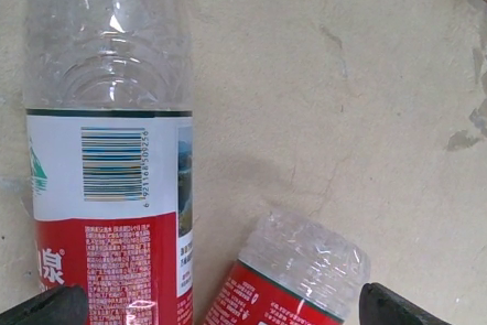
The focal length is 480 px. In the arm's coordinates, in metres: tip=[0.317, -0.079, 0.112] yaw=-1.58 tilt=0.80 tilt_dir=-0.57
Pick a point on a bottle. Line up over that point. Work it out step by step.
Bottle: pixel (108, 42)
Spot straight below the gripper: (176, 262)
Error right in the picture: about -0.021 m
Error up in the picture: about 0.079 m
Picture right, in the arm's axes = (cos(yaw), sin(yaw)) = (cos(-1.58), sin(-1.58)) = (-0.009, -1.000)
Picture up, in the arm's axes = (-sin(yaw), cos(yaw)) = (1.000, -0.009)
Move = error right * picture right + error up * picture up = -0.021 * (-0.009, -1.000) + 0.079 * (1.000, -0.009) = (0.079, 0.020) m
Goal = tip + move = (0.317, -0.079) + (0.079, 0.020) = (0.396, -0.059) m
Distance to move = sqrt(0.079^2 + 0.020^2) = 0.081 m
Lined up already (within 0.02 m)? 0.081 >= 0.02, so no
